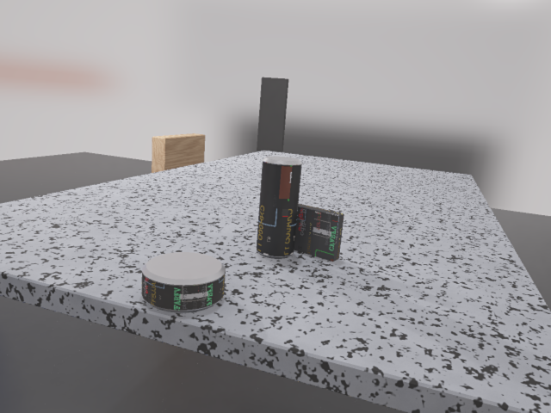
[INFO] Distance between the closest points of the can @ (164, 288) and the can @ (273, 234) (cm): 11.4
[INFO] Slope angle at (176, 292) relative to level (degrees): 90
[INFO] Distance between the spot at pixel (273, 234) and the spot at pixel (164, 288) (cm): 19.9
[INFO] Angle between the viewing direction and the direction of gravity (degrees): 77
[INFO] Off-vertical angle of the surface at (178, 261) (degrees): 90
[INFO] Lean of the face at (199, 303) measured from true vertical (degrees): 0
